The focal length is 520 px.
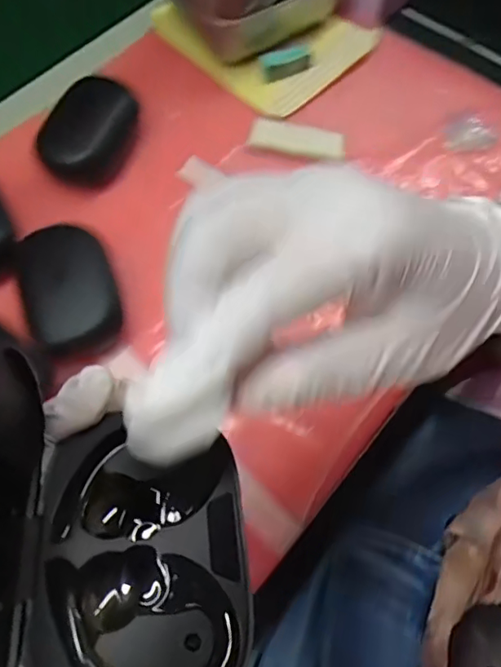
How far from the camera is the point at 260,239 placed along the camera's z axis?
14.4 centimetres

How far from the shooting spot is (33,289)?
12.21 inches

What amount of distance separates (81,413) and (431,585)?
243mm

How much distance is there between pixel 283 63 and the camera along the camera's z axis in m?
0.401

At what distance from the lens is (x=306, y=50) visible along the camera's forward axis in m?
0.403

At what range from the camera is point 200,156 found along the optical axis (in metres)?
0.390

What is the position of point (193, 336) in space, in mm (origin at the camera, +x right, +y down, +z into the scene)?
(-15, 1, 136)

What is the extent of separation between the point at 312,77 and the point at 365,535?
34.6 centimetres

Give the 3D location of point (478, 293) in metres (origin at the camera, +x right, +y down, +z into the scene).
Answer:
(0.069, -0.012, 0.158)

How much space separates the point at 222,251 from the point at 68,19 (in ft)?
1.797

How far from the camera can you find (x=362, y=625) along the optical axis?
1.031 feet

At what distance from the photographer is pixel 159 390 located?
13.5cm

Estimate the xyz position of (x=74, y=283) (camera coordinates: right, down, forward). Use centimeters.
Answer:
(-10.3, -2.9, 30.4)

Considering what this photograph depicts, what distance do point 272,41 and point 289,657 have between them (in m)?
0.444

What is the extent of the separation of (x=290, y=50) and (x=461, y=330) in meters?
0.325

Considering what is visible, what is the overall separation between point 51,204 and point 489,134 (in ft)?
1.076

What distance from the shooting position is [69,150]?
362 millimetres

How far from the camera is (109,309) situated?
11.78 inches

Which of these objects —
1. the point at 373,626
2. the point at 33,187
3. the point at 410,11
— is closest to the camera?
the point at 373,626

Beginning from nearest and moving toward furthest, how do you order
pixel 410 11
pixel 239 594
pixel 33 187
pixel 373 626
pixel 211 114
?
pixel 239 594 → pixel 373 626 → pixel 33 187 → pixel 211 114 → pixel 410 11

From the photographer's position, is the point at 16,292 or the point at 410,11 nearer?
the point at 16,292

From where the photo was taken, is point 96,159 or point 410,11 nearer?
point 96,159

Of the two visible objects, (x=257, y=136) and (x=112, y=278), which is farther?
(x=257, y=136)
